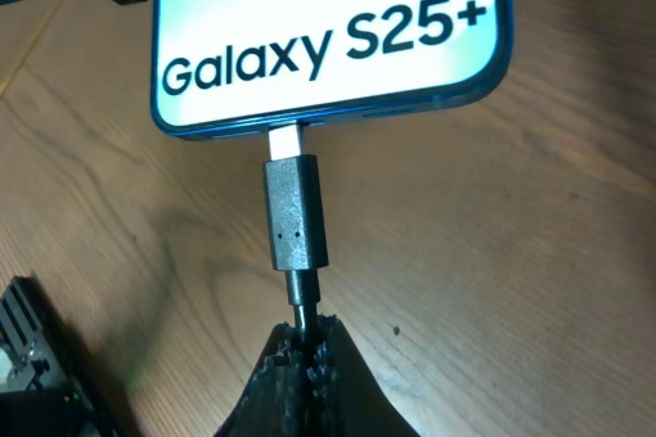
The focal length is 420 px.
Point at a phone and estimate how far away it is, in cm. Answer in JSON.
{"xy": [305, 49], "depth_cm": 8.0}
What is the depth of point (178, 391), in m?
0.37
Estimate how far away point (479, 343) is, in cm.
26.7
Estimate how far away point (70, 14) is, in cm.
67.3
